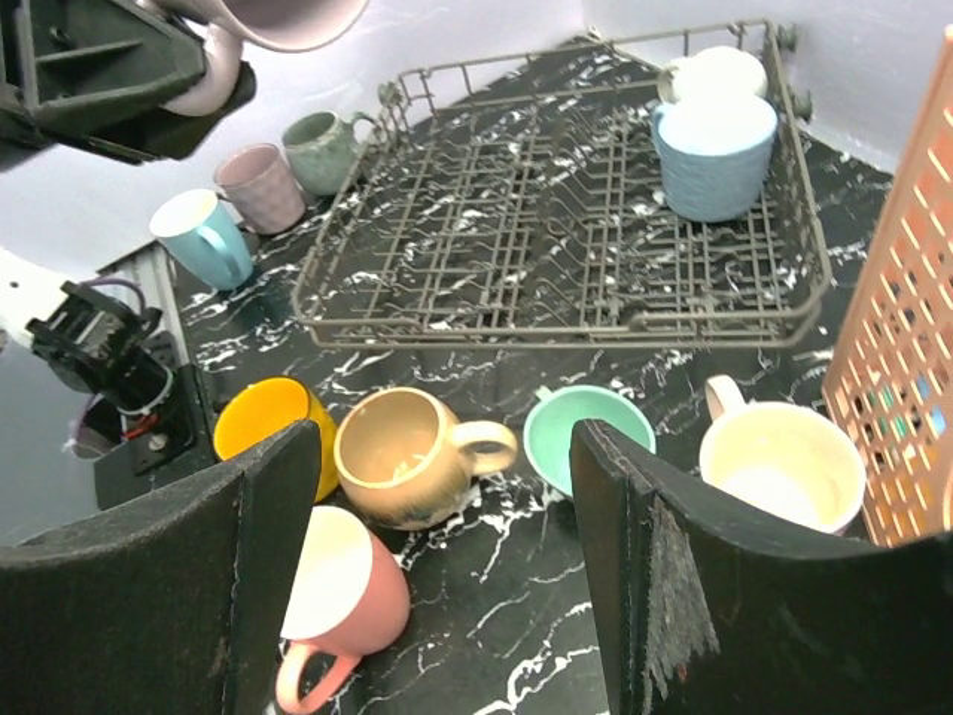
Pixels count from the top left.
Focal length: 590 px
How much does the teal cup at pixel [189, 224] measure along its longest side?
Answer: 12.4 cm
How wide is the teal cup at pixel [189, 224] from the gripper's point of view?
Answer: 7.9 cm
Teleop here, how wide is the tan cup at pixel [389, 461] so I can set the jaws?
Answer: 9.5 cm
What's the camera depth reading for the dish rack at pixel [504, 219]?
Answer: 67.2 cm
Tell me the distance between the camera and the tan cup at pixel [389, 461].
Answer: 47.8 cm
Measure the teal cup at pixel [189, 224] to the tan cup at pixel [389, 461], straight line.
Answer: 39.1 cm
